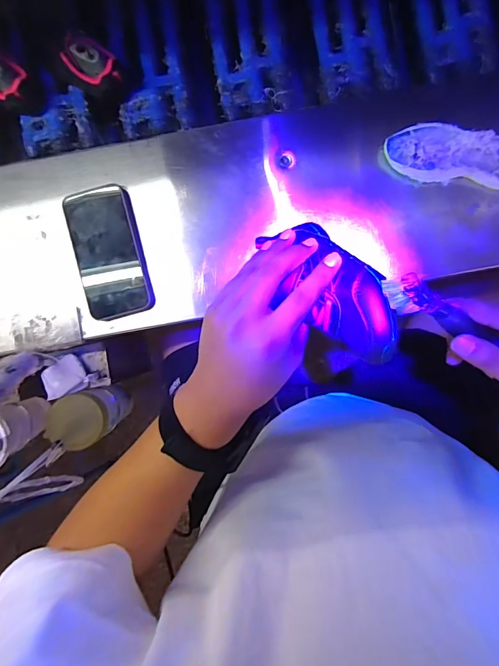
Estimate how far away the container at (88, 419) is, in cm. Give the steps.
Edge pixels: (45, 438), (129, 397)
True span across the view: about 13.5 cm
Apparent span = sqrt((129 - 45)^2 + (438 - 397)^2) = 93 px
Focal length: about 380 px
Depth = focal length * true span / apparent span = 380 * 13.5 / 93 = 55.2 cm
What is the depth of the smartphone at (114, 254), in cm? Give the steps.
Edge pixels: (94, 189), (126, 316)
True span across the view: about 16.4 cm
Apparent span = sqrt((126 - 94)^2 + (316 - 189)^2) = 131 px
Depth = focal length * true span / apparent span = 380 * 16.4 / 131 = 47.6 cm
